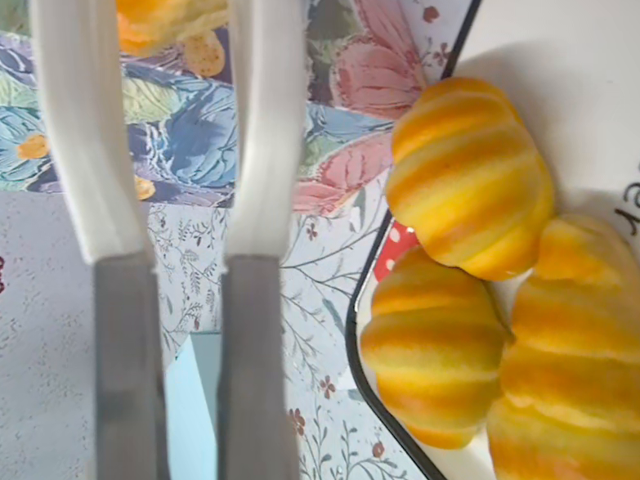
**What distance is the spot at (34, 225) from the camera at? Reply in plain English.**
Along the camera's viewing axis, the spot at (34, 225) is 66.1 cm out.

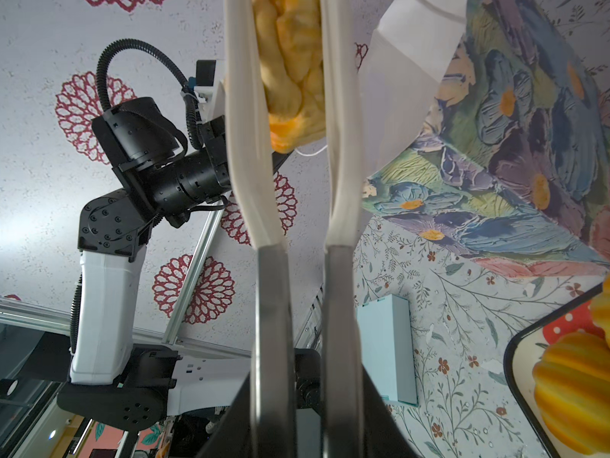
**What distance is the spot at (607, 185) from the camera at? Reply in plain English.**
Along the camera's viewing axis, the spot at (607, 185) is 23.6 cm out.

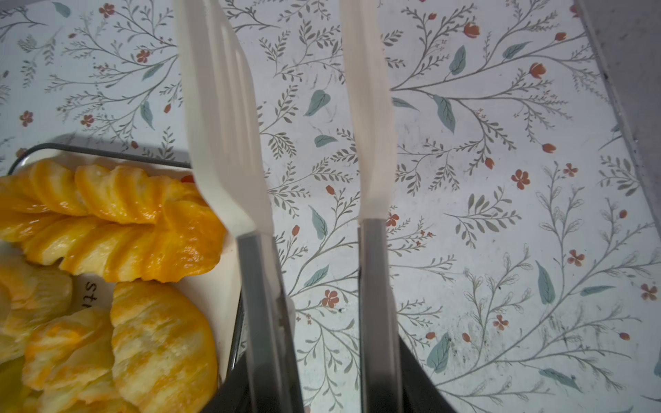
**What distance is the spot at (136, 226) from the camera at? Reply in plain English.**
Along the camera's viewing axis, the spot at (136, 226) is 20.9 cm out.

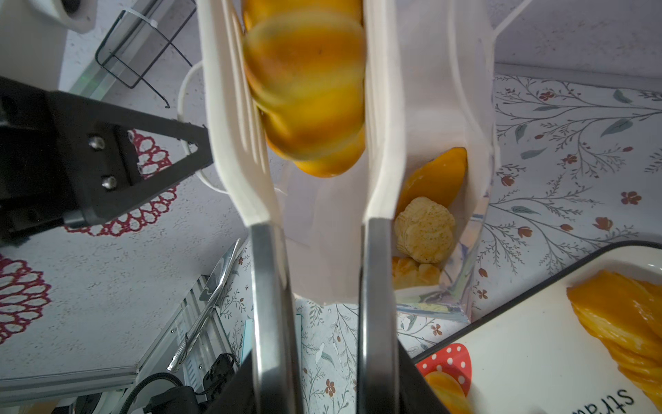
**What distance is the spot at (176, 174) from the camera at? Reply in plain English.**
Along the camera's viewing axis, the spot at (176, 174) is 15.2 cm out.

